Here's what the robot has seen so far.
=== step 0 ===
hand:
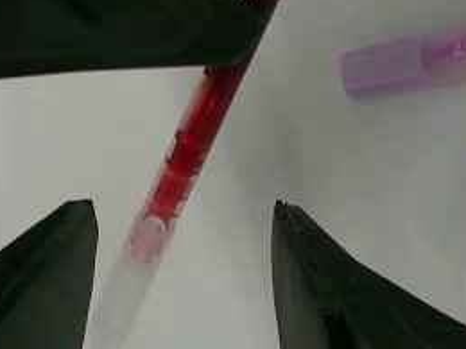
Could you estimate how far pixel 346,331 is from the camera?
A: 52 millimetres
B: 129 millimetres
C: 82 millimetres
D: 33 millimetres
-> C
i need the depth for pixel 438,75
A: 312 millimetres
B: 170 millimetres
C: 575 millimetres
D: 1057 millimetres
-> A
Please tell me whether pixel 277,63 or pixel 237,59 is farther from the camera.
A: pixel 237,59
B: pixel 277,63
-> B
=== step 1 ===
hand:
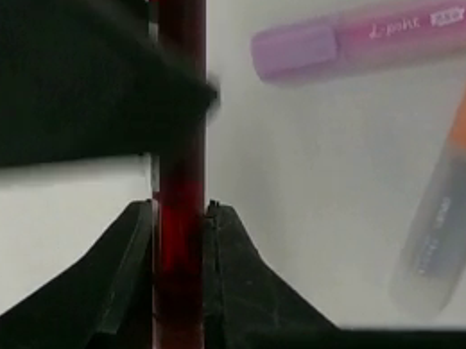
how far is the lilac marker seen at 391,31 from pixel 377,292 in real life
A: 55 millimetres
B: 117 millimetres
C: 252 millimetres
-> B
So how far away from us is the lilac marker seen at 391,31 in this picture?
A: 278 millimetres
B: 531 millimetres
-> A
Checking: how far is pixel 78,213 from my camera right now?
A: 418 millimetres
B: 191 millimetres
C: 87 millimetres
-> A
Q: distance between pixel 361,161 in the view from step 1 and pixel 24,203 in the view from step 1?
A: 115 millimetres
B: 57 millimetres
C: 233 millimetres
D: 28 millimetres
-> C
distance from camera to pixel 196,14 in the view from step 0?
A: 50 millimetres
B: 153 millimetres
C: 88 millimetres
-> B
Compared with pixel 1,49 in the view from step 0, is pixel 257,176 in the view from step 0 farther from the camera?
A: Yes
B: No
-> A
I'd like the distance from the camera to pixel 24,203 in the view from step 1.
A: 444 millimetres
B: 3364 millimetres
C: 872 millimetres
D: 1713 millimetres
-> A
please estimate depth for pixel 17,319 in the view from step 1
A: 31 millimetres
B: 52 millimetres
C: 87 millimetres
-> C
